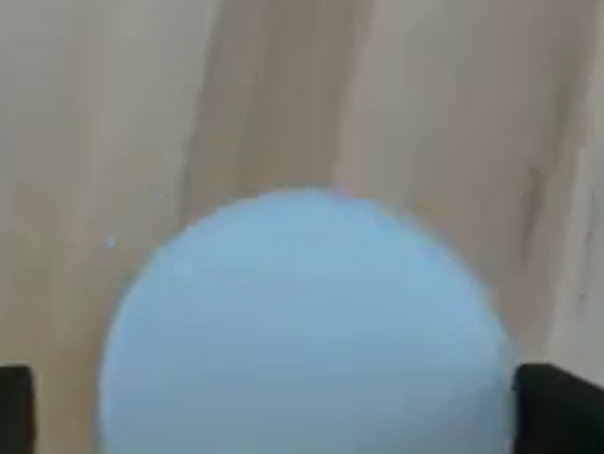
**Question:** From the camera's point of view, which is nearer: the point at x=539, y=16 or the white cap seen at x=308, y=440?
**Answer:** the white cap seen at x=308, y=440

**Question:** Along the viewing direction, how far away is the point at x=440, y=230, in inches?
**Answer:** 6.9 inches

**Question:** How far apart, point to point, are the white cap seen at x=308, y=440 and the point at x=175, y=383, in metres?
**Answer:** 0.015 metres

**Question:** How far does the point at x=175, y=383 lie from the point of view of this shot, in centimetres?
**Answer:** 9.9 centimetres

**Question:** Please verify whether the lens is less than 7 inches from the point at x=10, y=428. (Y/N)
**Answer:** Y

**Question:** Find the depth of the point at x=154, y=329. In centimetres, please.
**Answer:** 10.0 centimetres

